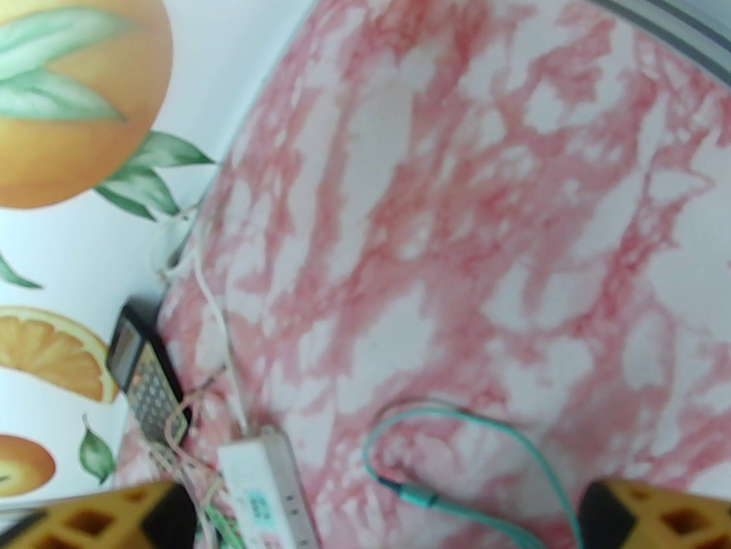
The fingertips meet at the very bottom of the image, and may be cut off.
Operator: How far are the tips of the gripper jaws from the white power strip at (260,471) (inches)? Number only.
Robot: 11.3
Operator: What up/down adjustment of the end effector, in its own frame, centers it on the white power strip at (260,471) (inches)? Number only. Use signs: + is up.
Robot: -7.8
